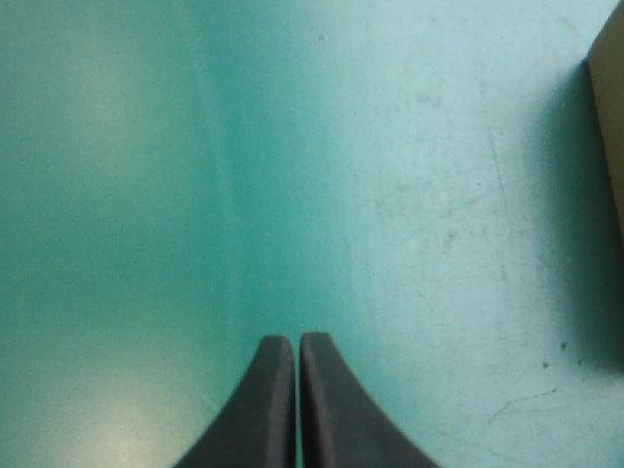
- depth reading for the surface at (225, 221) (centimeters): 33.3
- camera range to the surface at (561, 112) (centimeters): 33.0
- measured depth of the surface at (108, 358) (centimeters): 32.2
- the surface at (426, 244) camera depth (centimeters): 32.1
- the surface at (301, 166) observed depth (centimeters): 33.6
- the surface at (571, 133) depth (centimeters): 32.7
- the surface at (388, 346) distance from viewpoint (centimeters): 31.2
